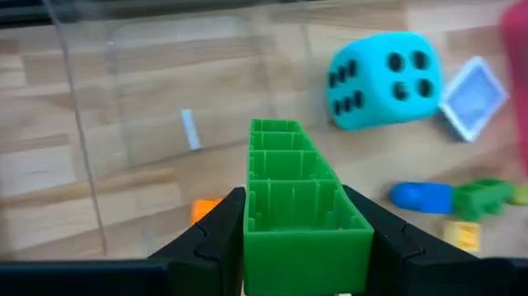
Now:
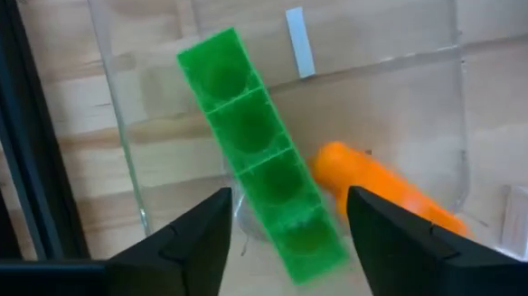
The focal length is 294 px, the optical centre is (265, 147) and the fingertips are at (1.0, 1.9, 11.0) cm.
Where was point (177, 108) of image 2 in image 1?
[104, 171]
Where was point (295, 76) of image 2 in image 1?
[187, 148]
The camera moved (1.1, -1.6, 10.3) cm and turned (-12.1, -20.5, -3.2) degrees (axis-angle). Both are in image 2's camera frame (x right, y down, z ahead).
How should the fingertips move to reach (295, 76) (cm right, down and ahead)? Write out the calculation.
In image 1: (187, 148)
Lens distortion: small
Corrected for the turn = (187, 148) rotated by (12.1, 20.5, 3.2) degrees = (296, 84)
Shift in y = 84 - 76 = 8 px, too small to triangulate
Depth ≈ 17.6 cm
Right of the camera = (x - centre x) · depth / focal length = (295 - 265) · 17.6 / 294 = 1.8 cm
Down from the camera = (y - centre y) · depth / focal length = (76 - 147) · 17.6 / 294 = -4.3 cm
From the fingertips = (right, down, depth) - fingertips = (1.8, -4.3, 17.6) - (1.0, 1.9, 11.0) = (0.8, -6.2, 6.6) cm
Would the fingertips close on that exact spot? no
